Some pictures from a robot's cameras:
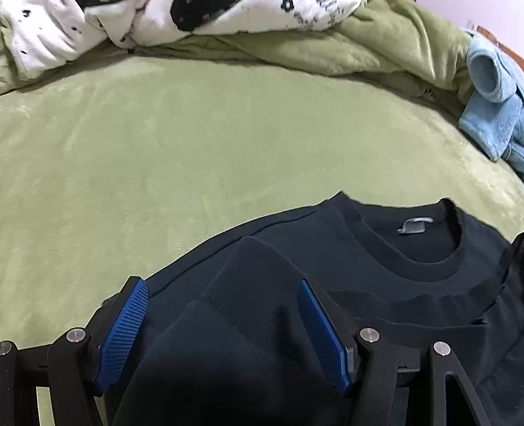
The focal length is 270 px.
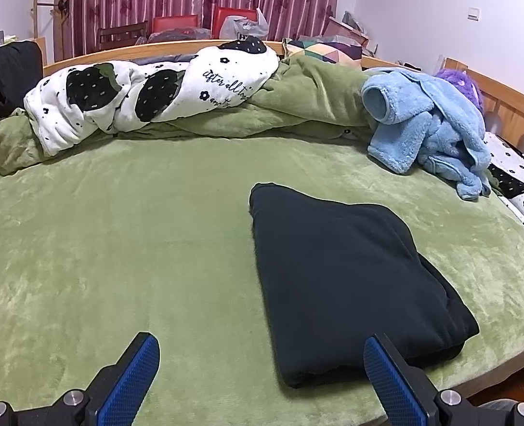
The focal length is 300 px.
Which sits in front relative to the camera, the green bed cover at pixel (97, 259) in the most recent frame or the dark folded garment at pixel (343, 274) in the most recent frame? dark folded garment
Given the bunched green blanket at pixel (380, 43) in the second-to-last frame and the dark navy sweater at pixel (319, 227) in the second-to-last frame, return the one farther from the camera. bunched green blanket
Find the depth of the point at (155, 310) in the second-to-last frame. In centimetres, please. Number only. 14.6
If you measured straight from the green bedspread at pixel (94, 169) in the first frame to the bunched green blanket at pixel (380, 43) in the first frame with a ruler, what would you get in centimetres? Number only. 53.9
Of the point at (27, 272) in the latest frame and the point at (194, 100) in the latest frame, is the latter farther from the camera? Yes
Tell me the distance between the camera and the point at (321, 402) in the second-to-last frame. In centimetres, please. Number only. 11.4
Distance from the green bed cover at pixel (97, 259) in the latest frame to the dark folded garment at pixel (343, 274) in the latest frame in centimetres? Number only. 35.8
